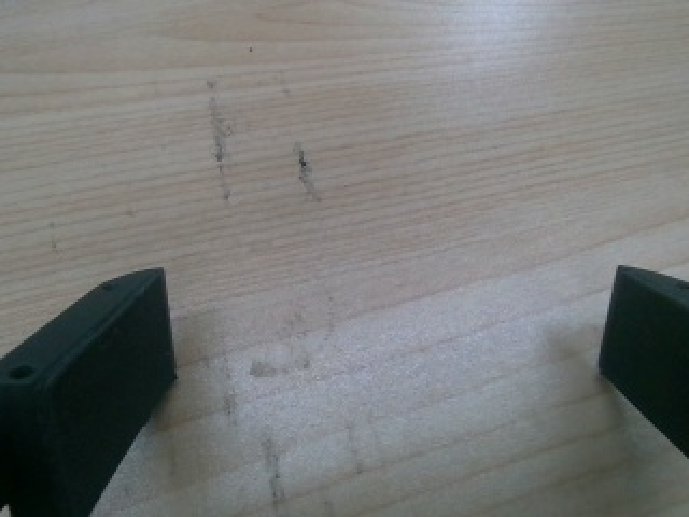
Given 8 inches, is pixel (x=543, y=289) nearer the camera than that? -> Yes.
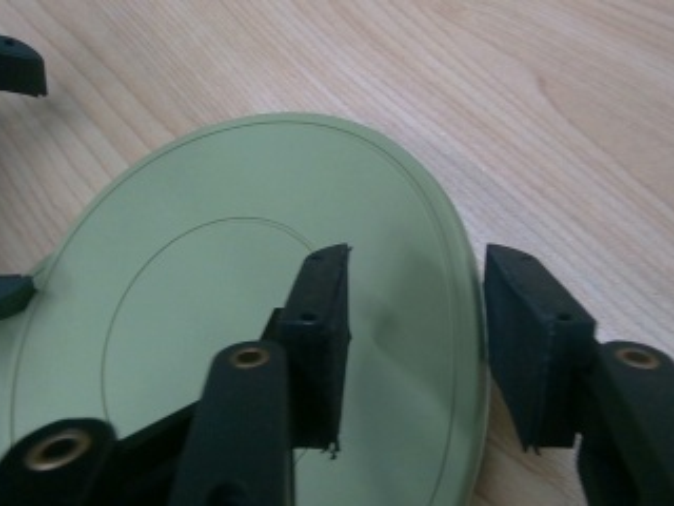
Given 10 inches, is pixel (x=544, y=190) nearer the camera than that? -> Yes.
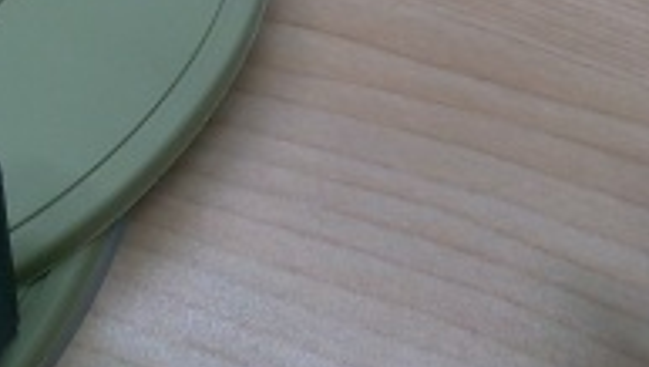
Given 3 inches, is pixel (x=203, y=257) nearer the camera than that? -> No.
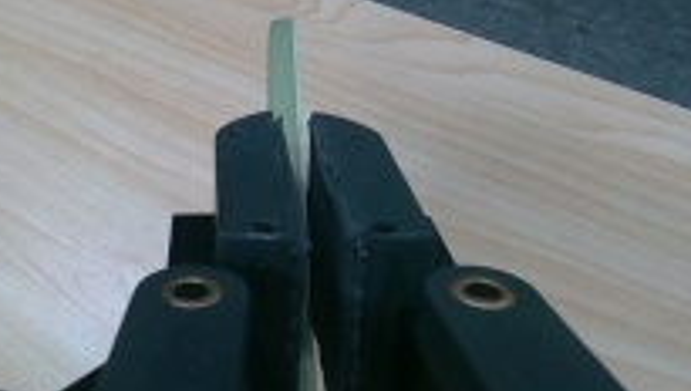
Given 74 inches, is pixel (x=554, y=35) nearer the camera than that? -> Yes.
